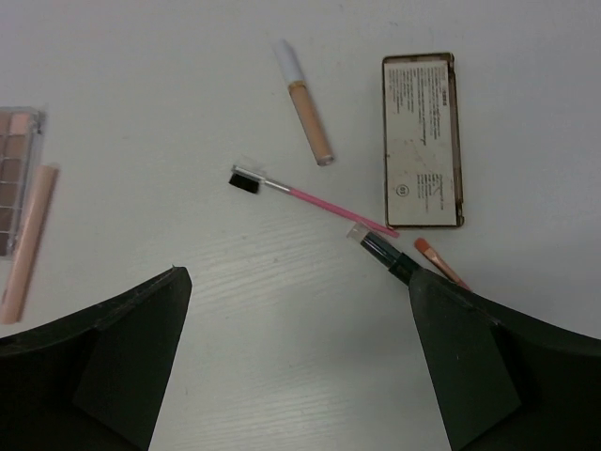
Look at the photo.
Operator: Determine whether the thin pink-handled brush at [319, 202] is within 30 centimeters of the end-effector fingertips.
[A] No
[B] Yes
Robot: [B] Yes
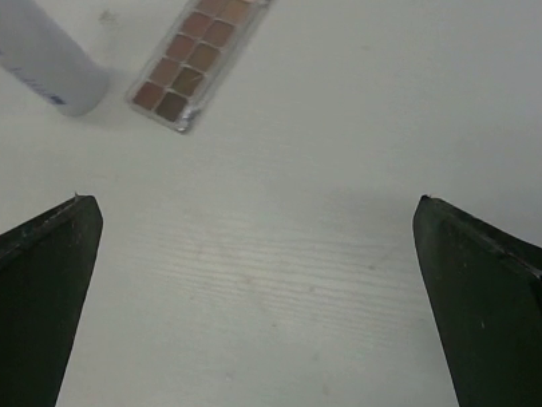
Operator: Determine whether the white bottle at [11, 36] is within 10 centimeters of the end-effector fingertips.
[A] Yes
[B] No
Robot: [B] No
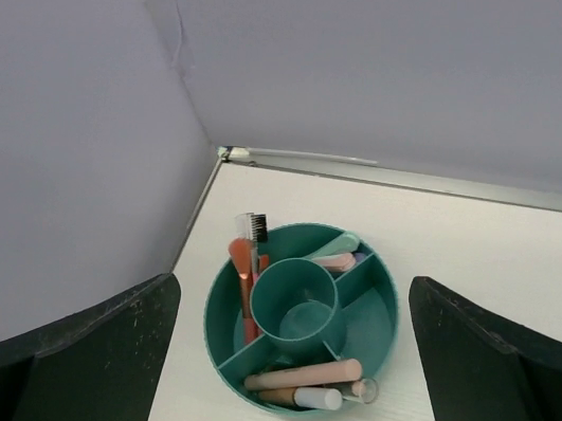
Operator: Determine whether the pale stick at [334, 256] is within 9.4 centimeters of the end-effector fingertips.
[A] Yes
[B] No
Robot: [B] No
